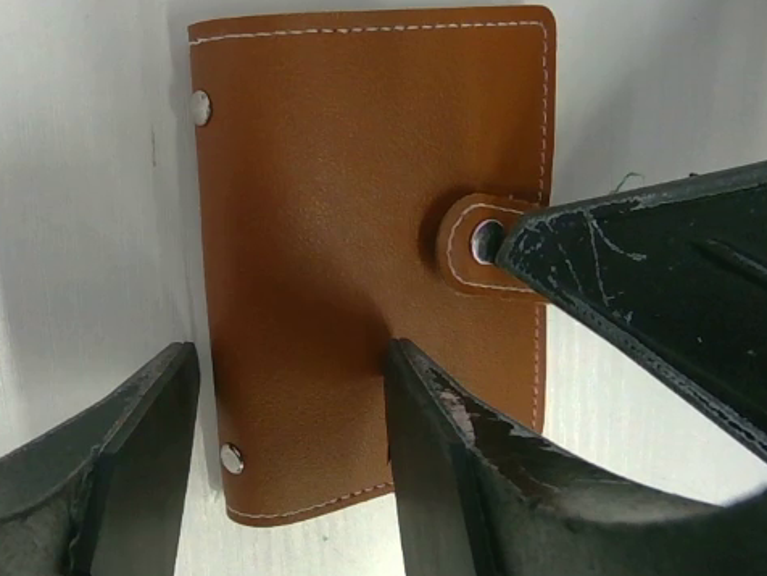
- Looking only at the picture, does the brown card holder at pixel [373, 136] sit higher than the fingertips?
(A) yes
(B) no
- A
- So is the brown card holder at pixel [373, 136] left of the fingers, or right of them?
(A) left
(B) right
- B
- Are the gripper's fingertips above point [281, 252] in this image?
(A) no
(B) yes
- A
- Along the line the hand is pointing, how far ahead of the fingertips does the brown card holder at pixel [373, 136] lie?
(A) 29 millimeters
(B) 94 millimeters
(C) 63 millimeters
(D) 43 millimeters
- A
